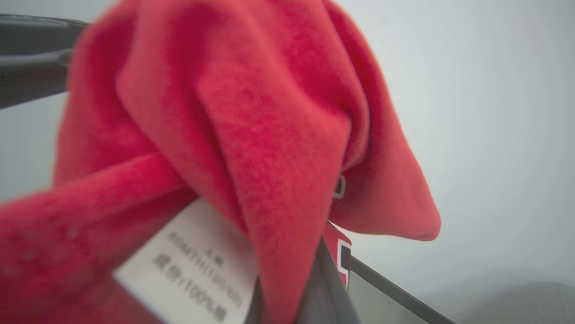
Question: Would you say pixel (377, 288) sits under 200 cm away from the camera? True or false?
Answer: True.

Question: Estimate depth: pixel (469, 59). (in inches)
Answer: 14.4 in.

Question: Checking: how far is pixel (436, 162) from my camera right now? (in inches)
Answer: 17.5 in.

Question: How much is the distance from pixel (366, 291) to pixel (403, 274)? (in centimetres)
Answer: 11.7 cm.

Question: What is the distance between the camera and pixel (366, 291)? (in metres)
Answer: 0.609 m.

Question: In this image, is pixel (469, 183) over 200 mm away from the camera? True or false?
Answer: True.

